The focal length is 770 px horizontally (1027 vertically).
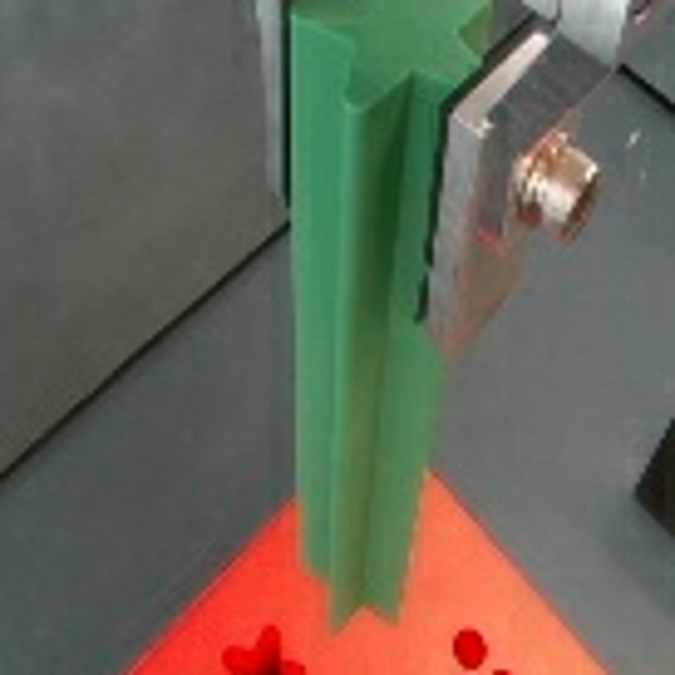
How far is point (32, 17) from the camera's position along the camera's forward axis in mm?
427

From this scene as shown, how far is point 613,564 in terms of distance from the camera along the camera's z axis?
1.391ft

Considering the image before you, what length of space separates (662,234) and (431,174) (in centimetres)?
46.0

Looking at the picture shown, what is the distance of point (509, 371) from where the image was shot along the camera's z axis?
482 mm

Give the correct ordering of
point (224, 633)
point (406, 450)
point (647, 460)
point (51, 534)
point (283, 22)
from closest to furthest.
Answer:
1. point (283, 22)
2. point (406, 450)
3. point (224, 633)
4. point (51, 534)
5. point (647, 460)

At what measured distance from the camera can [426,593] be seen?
360 millimetres

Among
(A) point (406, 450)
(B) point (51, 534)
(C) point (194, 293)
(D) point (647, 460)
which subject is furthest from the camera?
(C) point (194, 293)

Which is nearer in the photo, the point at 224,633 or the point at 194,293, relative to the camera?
the point at 224,633

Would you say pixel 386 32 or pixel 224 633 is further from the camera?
pixel 224 633

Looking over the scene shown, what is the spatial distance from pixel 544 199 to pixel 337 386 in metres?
0.07

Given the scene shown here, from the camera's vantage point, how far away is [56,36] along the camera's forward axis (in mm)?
434

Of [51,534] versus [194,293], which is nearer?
[51,534]

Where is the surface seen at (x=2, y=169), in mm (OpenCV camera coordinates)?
(-183, -68, 422)

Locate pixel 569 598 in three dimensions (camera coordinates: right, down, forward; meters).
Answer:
(0.126, 0.106, 0.414)

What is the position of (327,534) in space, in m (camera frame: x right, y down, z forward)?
(-0.003, 0.041, 0.210)

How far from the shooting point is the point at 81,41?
442 millimetres

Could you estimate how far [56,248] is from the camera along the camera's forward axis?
0.44 m

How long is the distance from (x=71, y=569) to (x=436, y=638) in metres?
0.20

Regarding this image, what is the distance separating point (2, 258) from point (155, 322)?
0.301ft

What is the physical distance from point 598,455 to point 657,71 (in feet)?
0.87

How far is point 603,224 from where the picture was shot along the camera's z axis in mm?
542

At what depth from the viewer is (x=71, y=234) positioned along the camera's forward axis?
443mm

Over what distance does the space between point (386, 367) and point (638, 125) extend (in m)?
0.49
